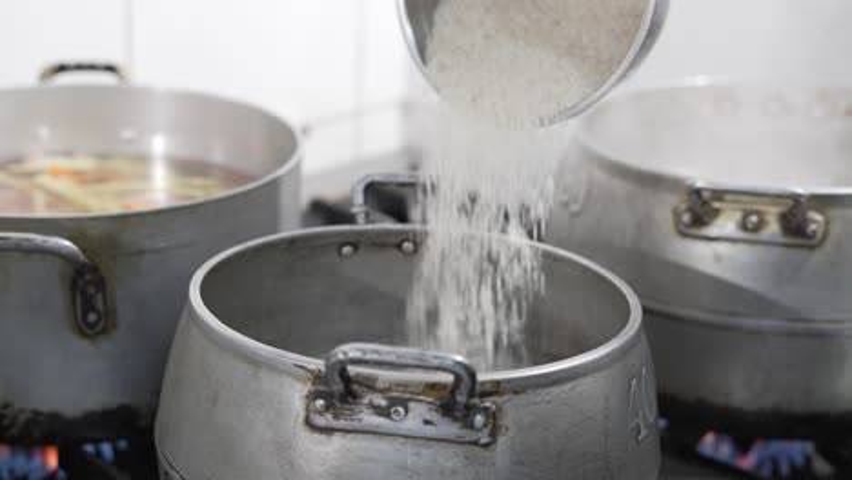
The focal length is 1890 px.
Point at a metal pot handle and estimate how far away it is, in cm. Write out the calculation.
Location: (403, 406)
Edge pixels: (315, 388), (494, 410)
Apparent span = √((494 − 315)² + (410 − 388)²) = 180 px
True span ≈ 13.2 cm
Distance = focal length × true span ÷ apparent span = 1890 × 13.2 ÷ 180 = 138.6 cm
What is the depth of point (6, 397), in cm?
168.6
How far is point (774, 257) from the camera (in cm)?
175.5
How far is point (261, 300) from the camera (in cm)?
168.5
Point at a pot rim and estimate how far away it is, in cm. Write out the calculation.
Location: (503, 379)
Edge pixels: (190, 299), (641, 335)
Apparent span = √((641 − 190)² + (335 − 299)²) = 452 px
True span ≈ 34.2 cm
Distance = focal length × true span ÷ apparent span = 1890 × 34.2 ÷ 452 = 143.0 cm
